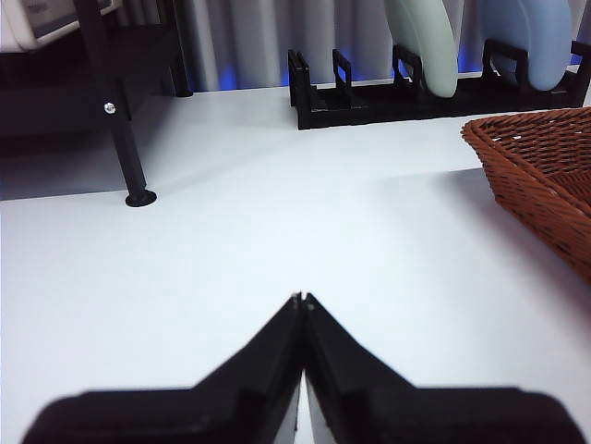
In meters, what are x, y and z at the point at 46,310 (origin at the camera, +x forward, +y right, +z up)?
(0.280, -0.170, -0.058)

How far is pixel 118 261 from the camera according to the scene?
1.062 feet

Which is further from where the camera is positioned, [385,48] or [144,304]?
[385,48]

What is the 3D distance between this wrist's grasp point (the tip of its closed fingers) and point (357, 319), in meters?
0.142

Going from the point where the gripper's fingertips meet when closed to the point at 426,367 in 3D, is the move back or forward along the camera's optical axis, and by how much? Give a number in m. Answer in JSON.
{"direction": "forward", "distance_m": 0.102}

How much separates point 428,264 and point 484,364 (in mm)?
89

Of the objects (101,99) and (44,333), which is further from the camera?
(101,99)

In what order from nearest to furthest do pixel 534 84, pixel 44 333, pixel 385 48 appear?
pixel 44 333 < pixel 534 84 < pixel 385 48

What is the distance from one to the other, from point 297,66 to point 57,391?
0.446 m

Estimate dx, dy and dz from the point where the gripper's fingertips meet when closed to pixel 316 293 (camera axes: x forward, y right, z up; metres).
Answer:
(0.154, 0.009, -0.022)

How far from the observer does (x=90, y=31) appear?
0.316 metres

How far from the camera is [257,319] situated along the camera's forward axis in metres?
0.268

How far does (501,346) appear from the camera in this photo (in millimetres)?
245

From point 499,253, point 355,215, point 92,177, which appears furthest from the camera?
point 92,177

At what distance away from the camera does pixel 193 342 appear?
0.254 meters

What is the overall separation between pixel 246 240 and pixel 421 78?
357 millimetres

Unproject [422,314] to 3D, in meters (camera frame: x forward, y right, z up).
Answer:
(0.268, 0.077, -0.058)

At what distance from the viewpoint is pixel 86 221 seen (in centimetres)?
37.4

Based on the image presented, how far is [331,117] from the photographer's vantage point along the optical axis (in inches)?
21.75

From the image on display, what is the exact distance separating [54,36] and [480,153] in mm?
375

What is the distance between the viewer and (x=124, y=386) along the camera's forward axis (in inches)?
9.05

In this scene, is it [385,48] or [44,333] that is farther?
[385,48]

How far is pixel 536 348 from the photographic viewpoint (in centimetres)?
24.3

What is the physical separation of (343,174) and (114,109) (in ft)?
0.732

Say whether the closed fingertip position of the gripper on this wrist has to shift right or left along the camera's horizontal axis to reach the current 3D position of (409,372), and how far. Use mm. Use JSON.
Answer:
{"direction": "right", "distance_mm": 59}

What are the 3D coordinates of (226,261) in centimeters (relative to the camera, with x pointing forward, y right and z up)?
(32.0, -5.8, -3.0)

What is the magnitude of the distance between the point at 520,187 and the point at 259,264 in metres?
0.199
